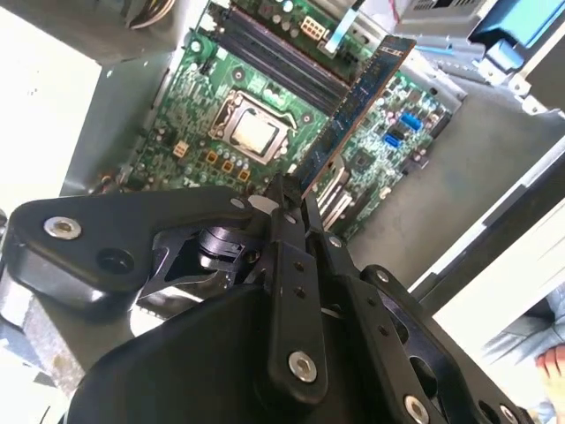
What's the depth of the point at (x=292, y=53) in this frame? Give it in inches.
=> 11.8 inches from the camera.
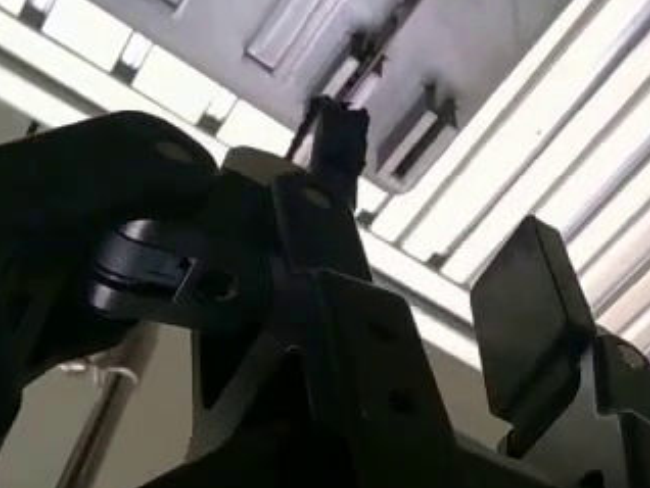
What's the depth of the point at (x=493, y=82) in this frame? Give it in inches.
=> 12.5 inches from the camera.
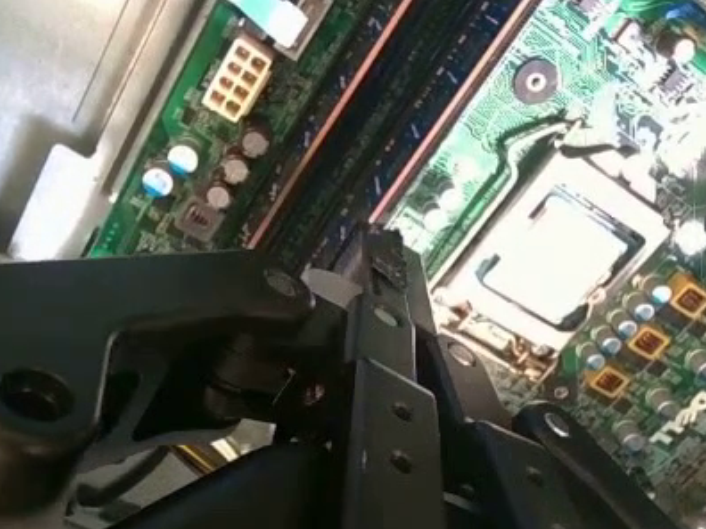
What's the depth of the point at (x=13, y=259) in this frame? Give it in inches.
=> 8.5 inches from the camera.
